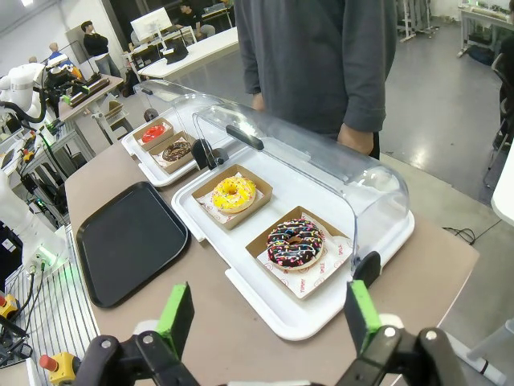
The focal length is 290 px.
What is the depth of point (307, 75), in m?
0.578
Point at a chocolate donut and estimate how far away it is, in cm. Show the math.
Pixel: (295, 244)
Opposite edges: (267, 244), (322, 244)
Apparent span = 322 - 267 = 55 px
Physical span ≈ 8.8 cm
Distance = focal length × physical span / apparent span = 290 × 8.8 / 55 = 46.4 cm
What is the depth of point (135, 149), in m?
0.923
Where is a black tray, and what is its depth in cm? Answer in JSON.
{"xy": [129, 240], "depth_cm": 63.0}
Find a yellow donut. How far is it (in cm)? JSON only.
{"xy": [234, 193], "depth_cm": 60.4}
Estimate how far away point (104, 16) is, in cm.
433.6
